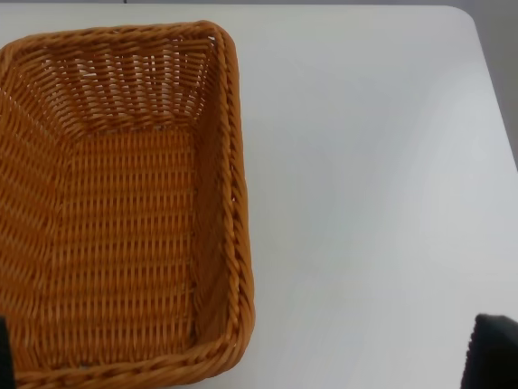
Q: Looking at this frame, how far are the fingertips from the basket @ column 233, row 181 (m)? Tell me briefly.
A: Around 0.214 meters, I'd say.
